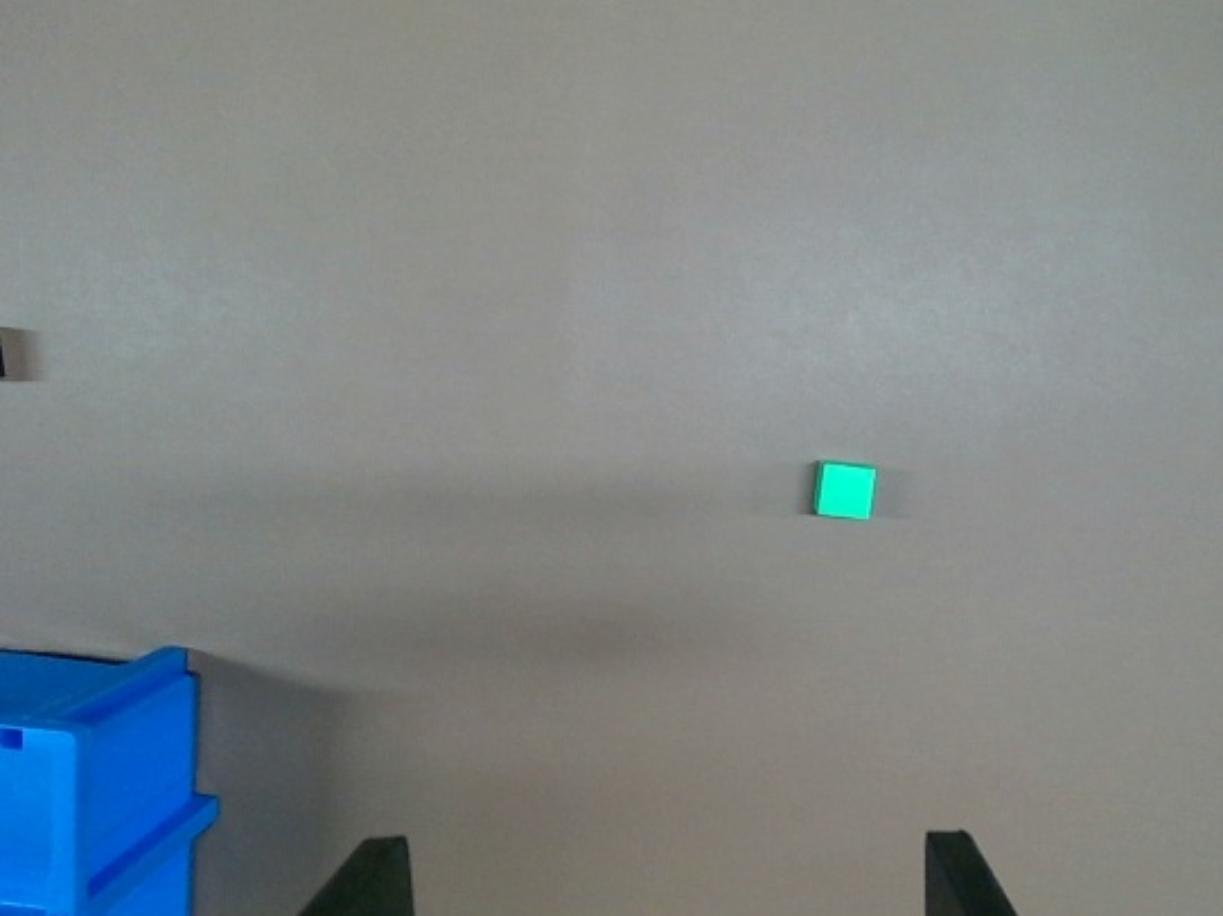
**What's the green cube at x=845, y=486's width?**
3.8 cm

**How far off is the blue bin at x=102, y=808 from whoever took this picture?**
54.4 cm

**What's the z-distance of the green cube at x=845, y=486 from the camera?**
59.0 cm

